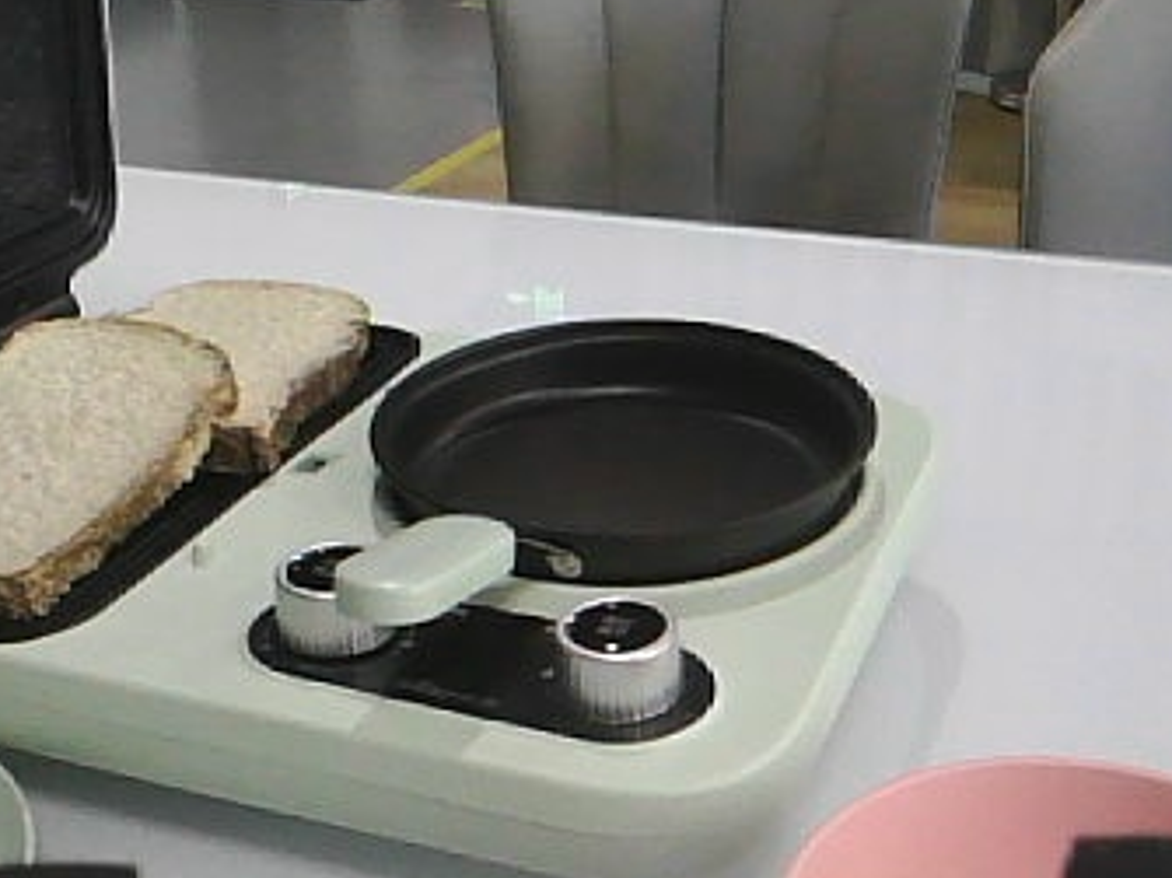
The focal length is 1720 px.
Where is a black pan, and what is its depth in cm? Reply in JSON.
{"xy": [648, 449], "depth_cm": 58.5}
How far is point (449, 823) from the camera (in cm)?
43.9
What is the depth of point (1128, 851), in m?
0.10
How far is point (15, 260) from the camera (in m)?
0.67
